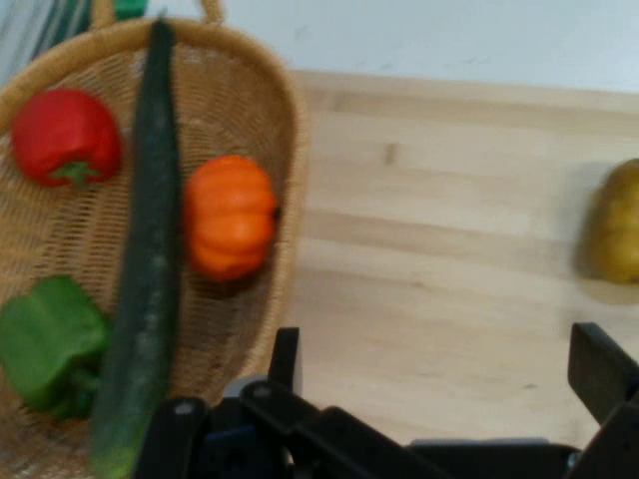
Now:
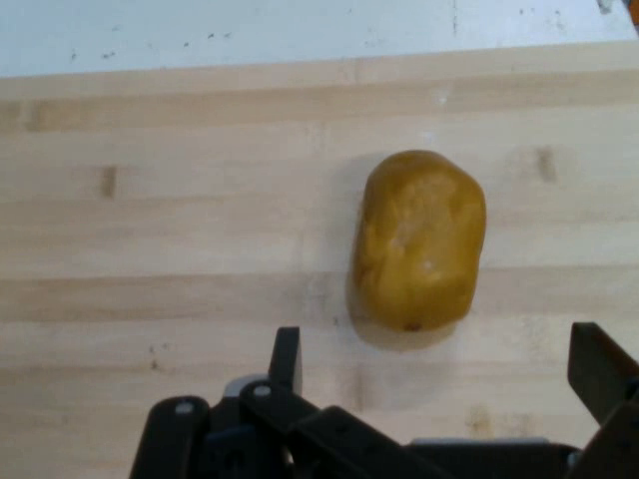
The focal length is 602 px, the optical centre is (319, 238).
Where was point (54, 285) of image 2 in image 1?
[347, 219]
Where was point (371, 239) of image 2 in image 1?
[614, 212]
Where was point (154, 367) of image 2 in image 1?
[419, 285]
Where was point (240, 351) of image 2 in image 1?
[484, 285]
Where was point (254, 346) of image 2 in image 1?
[495, 284]
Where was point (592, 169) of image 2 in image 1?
out of view
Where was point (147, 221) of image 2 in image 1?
[417, 185]
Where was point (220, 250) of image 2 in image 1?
[472, 213]
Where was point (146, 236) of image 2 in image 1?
[416, 195]
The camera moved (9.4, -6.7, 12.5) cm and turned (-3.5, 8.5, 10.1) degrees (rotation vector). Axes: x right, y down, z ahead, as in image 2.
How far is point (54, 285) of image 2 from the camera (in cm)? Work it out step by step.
Match in image 1: (347, 219)
Lens distortion: small
With the camera's turn undone = (347, 219) rotated by (3.5, -8.5, -10.1) degrees = (251, 185)
Parallax in x = 251 - 54 = 197 px
Pixels from centre = 251 - 319 = -68 px
Depth = (focal length · move right - pixels from centre · move ahead) / parallax = (602 · 9.4 - (-68) · 12.5) / 197 = (5658.8 - (-850)) / 197 = 6508.8 / 197 = 33.0 cm
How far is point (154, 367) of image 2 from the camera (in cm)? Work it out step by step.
Match in image 1: (419, 285)
Lens distortion: small
With the camera's turn undone = (419, 285) rotated by (3.5, -8.5, -10.1) degrees = (332, 238)
Parallax in x = 332 - 154 = 178 px
Pixels from centre = 332 - 319 = 13 px
Depth = (focal length · move right - pixels from centre · move ahead) / parallax = (602 · 9.4 - 13 · 12.5) / 178 = (5658.8 - 162.5) / 178 = 5496.3 / 178 = 30.9 cm
